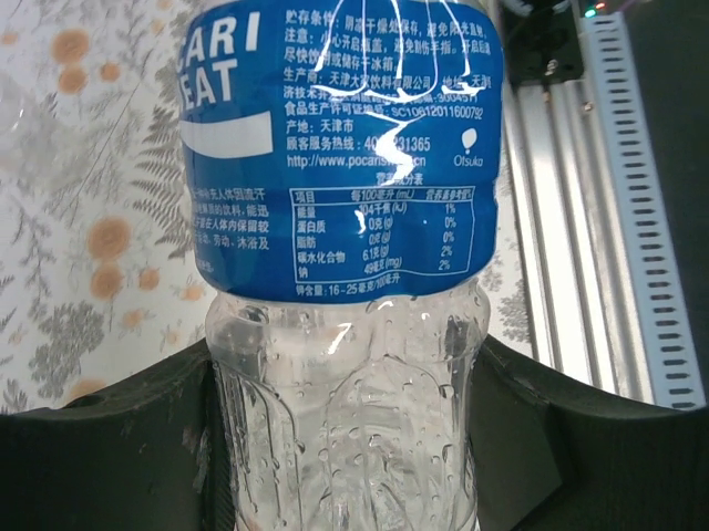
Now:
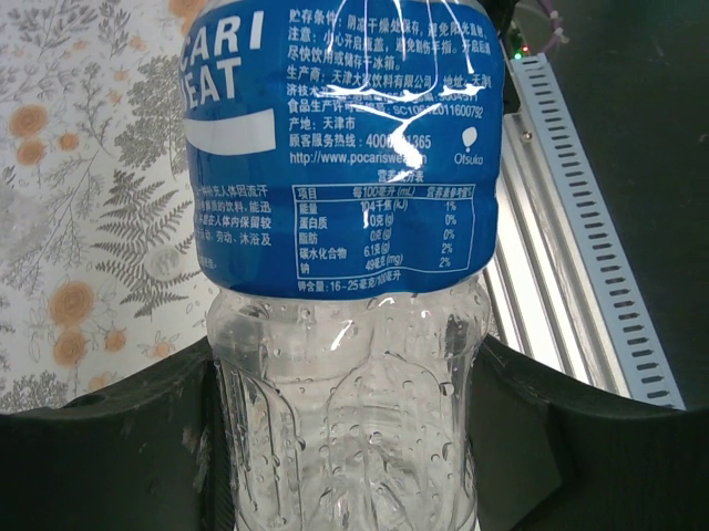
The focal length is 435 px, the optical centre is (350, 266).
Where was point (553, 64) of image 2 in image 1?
[630, 25]
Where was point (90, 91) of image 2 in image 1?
[132, 18]
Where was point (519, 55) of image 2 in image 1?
[592, 13]
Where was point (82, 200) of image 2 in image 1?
[122, 135]
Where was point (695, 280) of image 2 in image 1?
out of view
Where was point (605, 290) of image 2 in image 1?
[644, 280]
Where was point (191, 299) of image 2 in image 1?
hidden
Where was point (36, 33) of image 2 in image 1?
out of view
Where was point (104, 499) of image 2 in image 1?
on the gripper
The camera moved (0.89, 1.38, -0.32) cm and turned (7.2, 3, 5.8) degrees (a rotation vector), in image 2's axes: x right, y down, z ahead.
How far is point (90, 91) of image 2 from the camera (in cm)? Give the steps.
Same point in image 1: (132, 18)
Lens distortion: small
With the camera's turn undone = (132, 18) rotated by (-7.2, -3, -5.8) degrees = (96, 103)
Parallax in y = 103 − 91 = 12 px
Pixels from centre = 103 − 266 = -163 px
Depth = (focal length × move down − pixels from centre × move ahead) ÷ parallax = (435 × 1.38 − (-163) × (-0.32)) ÷ 12 = (600.3 − 52.16) ÷ 12 = 548.14 ÷ 12 = 45.7 cm
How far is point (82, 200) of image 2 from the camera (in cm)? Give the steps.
Same point in image 1: (122, 135)
Lens distortion: small
With the camera's turn undone = (122, 135) rotated by (-7.2, -3, -5.8) degrees = (89, 214)
Parallax in y = 214 − 200 = 14 px
Pixels from centre = 214 − 266 = -52 px
Depth = (focal length × move down − pixels from centre × move ahead) ÷ parallax = (435 × 1.38 − (-52) × (-0.32)) ÷ 14 = (600.3 − 16.64) ÷ 14 = 583.66 ÷ 14 = 41.7 cm
